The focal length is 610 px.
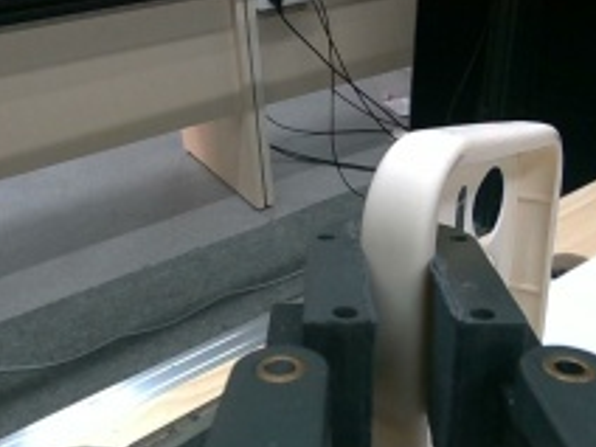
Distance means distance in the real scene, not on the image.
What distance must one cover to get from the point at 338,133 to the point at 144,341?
1.174m

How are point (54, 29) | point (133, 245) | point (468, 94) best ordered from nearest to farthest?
point (54, 29)
point (468, 94)
point (133, 245)

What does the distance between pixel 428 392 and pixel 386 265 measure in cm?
2.0

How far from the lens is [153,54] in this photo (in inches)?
60.63

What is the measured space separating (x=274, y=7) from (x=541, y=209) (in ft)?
5.011

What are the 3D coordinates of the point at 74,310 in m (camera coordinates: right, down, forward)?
(-0.563, 0.221, 1.579)

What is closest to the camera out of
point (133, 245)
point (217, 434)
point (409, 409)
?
point (217, 434)

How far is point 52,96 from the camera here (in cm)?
147.2

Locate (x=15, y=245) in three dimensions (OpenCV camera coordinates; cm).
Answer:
(-83.8, 6.8, 186.9)

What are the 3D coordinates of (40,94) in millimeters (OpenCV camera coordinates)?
(-595, -300, 1458)

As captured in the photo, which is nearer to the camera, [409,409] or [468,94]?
[409,409]

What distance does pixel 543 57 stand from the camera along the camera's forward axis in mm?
1408

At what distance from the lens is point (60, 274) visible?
1.718 metres

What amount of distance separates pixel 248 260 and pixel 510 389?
1632 millimetres

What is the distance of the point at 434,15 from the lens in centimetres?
147.2

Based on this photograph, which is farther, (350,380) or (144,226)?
(144,226)

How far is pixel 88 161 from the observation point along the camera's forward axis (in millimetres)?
2303

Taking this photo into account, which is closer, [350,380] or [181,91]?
[350,380]

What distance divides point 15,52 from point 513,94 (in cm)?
115.1

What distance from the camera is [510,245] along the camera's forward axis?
7.20 inches

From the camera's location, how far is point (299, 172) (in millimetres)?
2095

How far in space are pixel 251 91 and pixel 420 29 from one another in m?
0.488

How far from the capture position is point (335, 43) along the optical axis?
1.733m
